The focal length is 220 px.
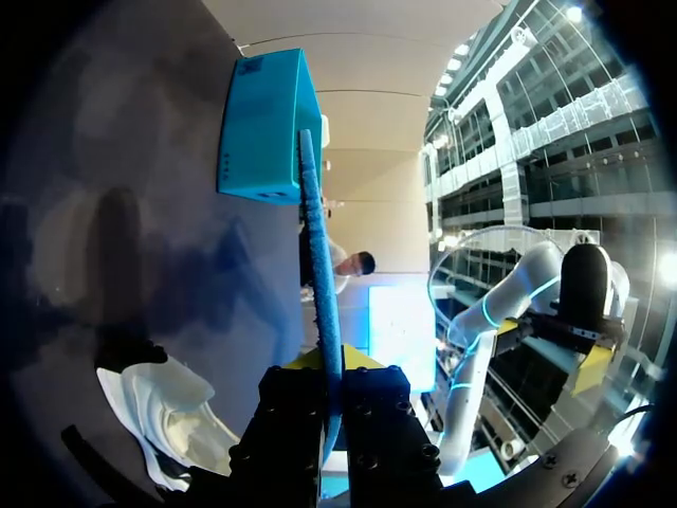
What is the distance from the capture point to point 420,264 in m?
2.36

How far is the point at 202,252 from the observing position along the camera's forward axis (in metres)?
0.31

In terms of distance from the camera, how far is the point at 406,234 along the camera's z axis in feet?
7.81

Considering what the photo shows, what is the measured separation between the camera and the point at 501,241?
3800 millimetres

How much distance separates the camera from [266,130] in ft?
1.03

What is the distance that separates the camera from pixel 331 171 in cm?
249.1

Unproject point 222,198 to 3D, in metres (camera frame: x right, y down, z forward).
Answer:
(-0.208, -0.111, 0.361)

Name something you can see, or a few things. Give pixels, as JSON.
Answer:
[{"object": "shoe", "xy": [159, 413]}, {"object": "insole", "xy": [314, 265]}]

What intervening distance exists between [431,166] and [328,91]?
17.064 feet

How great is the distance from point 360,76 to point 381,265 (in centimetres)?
199.7

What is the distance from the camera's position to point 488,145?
4.03 metres

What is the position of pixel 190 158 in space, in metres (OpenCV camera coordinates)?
(-0.214, -0.149, 0.254)

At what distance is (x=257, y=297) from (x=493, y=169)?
5.36 meters

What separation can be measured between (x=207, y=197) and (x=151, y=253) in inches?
5.87

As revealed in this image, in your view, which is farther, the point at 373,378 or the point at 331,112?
the point at 331,112

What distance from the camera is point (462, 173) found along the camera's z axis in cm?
499.4

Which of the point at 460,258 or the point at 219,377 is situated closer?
the point at 219,377

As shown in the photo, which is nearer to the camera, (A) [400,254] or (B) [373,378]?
(B) [373,378]
